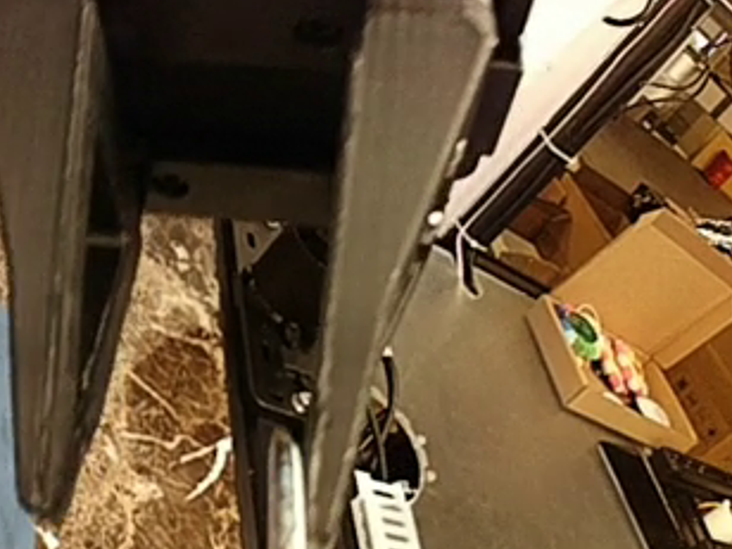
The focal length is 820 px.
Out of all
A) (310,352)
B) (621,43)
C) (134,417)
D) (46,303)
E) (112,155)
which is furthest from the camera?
(621,43)

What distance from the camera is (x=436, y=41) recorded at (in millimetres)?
115

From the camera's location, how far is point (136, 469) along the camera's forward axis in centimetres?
38.0

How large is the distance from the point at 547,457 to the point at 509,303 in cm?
21.4

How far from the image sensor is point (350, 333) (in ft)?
0.35

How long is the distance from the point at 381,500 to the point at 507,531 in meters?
0.12

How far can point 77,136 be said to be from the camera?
108 mm

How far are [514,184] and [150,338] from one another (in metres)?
0.45

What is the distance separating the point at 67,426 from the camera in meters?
0.10

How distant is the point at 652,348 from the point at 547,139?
0.30 meters

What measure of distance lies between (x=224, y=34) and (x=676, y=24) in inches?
26.06

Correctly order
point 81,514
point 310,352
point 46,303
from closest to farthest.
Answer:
point 46,303 < point 81,514 < point 310,352

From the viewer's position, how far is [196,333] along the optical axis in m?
0.48

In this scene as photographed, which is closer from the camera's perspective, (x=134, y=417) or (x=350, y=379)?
(x=350, y=379)

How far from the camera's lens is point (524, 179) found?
790mm

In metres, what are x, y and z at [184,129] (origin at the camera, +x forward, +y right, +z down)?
(0.153, -0.035, -0.028)

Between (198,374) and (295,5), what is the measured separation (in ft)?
1.20

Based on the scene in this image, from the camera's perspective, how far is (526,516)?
0.58 m

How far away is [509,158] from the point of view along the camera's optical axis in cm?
77.5

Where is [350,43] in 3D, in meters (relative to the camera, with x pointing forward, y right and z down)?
(0.128, -0.002, -0.037)

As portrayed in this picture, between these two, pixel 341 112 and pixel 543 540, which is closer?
pixel 341 112

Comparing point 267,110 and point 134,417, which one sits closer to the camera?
point 267,110

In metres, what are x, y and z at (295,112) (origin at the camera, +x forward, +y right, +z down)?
(0.149, -0.013, -0.030)
